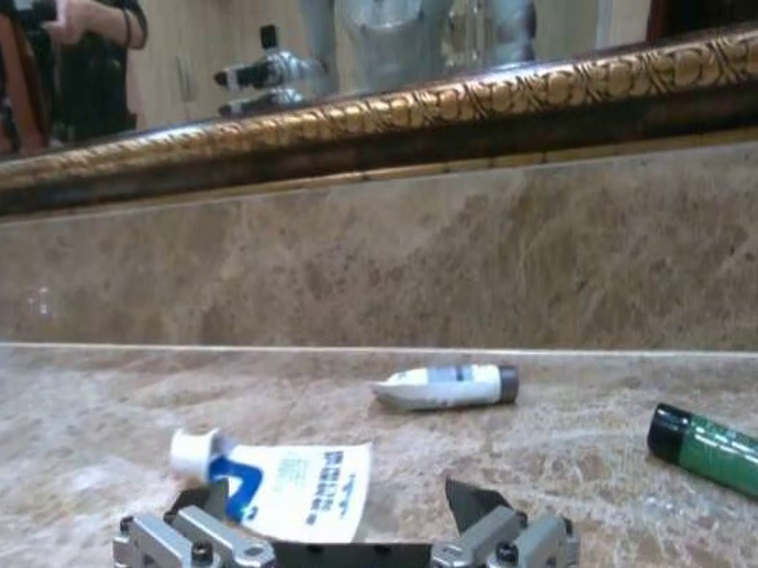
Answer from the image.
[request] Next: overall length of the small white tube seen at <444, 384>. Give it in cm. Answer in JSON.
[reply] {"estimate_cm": 10.8}
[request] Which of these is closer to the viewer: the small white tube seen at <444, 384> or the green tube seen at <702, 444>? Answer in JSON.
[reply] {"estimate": "green tube"}
